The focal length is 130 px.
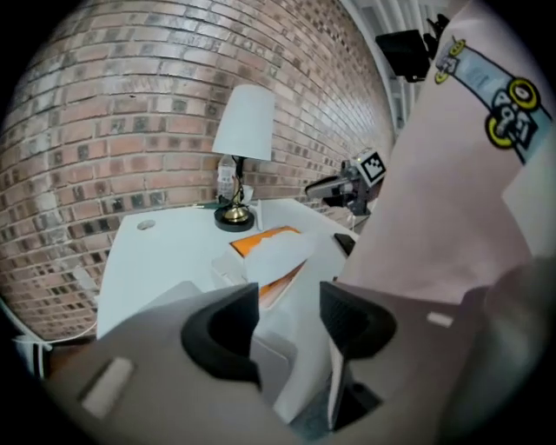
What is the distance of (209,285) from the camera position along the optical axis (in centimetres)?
20.6

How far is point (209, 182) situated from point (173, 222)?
196 millimetres

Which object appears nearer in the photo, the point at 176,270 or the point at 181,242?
the point at 176,270

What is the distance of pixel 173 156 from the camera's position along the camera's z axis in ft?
1.06

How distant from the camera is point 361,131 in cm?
92.7

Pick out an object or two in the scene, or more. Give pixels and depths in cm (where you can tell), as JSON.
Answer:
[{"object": "lamp", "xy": [244, 149], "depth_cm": 26.5}, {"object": "brick wall", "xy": [131, 105]}, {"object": "bottle", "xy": [227, 182], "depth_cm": 42.6}, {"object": "tissue", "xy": [280, 253]}]

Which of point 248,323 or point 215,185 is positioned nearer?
point 248,323

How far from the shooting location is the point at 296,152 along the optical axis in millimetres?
629

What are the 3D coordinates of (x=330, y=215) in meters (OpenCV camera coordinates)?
(0.488, -0.056, 1.203)

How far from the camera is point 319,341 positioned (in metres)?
0.16

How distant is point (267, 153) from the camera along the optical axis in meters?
0.31

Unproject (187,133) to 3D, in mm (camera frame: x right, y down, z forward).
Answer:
(-290, -279, 316)

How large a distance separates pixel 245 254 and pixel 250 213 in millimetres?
264

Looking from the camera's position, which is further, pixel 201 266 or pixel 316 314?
pixel 201 266

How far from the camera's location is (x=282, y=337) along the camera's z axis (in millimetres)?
158

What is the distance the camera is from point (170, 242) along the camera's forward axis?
10.24 inches

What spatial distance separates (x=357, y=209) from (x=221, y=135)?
0.35 m

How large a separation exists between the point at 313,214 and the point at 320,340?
51.5 cm
